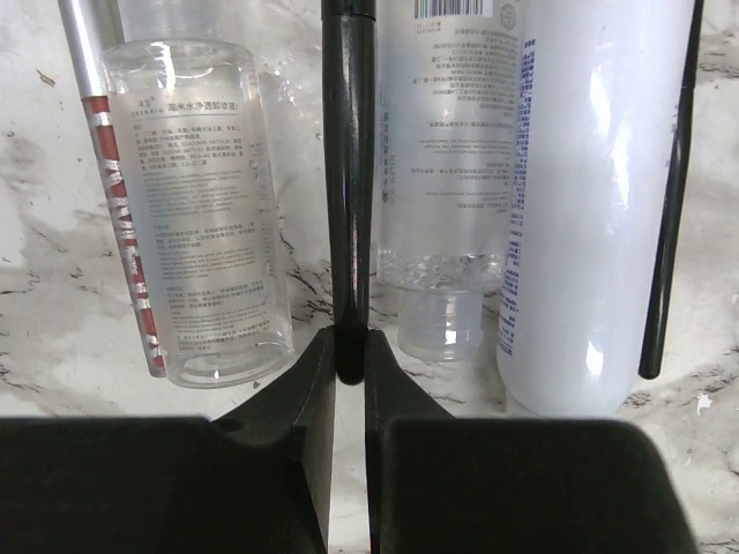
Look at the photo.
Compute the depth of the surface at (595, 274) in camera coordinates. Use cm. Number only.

12.6

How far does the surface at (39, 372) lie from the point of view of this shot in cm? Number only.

17.0

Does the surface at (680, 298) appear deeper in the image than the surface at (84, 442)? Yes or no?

yes

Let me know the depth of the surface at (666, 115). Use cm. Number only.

11.9

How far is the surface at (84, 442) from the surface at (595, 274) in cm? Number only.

12.6

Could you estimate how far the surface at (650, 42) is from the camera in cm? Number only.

11.2

